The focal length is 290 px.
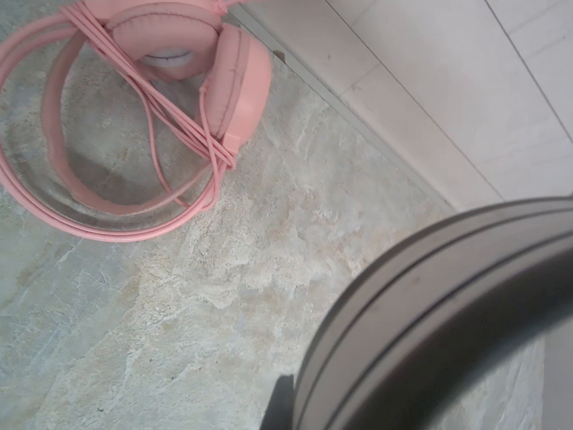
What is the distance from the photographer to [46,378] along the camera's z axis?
0.233 meters

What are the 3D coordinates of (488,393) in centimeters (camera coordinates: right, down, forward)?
(38.8, 32.0, 53.5)

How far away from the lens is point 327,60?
422 mm

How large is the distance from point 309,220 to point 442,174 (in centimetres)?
30.5

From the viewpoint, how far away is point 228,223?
1.067 feet

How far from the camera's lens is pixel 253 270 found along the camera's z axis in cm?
33.2

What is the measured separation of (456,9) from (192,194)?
0.337 m

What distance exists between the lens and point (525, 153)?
16.73 inches

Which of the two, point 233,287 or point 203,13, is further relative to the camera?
point 233,287

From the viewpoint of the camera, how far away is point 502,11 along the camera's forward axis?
29.8 centimetres

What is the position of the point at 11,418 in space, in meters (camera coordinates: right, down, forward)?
(-0.206, 0.142, 0.219)

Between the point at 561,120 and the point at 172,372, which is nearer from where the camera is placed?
the point at 172,372

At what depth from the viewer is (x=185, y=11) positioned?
231 mm

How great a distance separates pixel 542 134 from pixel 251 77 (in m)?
0.408

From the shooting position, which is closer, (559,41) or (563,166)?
(559,41)

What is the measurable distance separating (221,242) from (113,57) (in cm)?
17.7

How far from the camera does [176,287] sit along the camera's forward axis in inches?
11.42

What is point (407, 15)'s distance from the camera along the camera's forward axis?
1.102ft

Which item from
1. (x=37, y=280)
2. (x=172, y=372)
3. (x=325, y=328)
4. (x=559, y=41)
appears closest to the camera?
(x=325, y=328)

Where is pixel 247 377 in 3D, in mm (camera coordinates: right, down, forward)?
(-42, 164, 312)

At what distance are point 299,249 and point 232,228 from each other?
0.091 m

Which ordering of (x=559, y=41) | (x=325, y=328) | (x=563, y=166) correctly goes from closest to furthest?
(x=325, y=328), (x=559, y=41), (x=563, y=166)

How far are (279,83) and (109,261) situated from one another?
278mm
